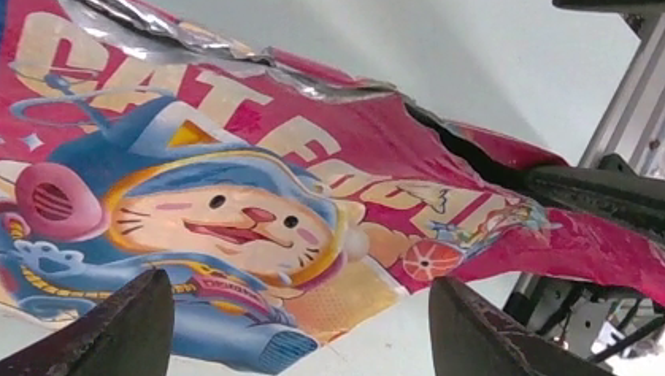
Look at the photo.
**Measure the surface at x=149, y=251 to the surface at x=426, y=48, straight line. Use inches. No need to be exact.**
About 14 in

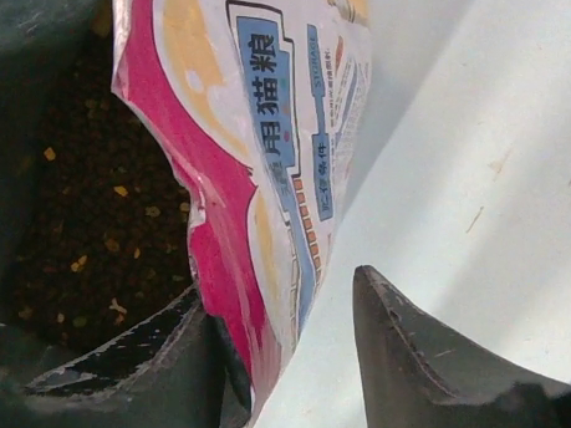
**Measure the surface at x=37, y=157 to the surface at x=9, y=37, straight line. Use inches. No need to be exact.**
About 5 in

